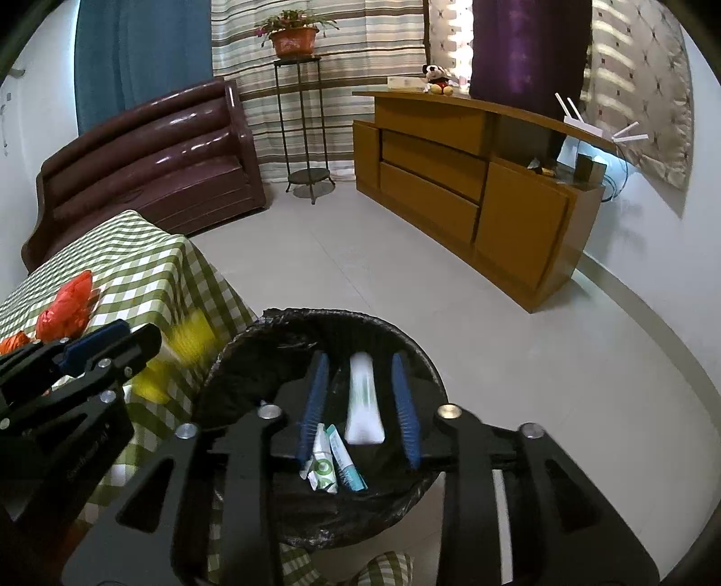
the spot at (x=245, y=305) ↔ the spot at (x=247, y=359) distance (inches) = 5.0
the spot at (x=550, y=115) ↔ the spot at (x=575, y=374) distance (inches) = 41.4
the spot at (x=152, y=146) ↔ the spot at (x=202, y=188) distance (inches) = 29.2
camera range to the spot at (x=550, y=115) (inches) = 31.7
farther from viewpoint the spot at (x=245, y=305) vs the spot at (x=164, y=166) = spot at (x=164, y=166)
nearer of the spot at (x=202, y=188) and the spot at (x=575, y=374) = spot at (x=575, y=374)
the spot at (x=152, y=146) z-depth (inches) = 54.7
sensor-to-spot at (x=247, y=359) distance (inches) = 10.5
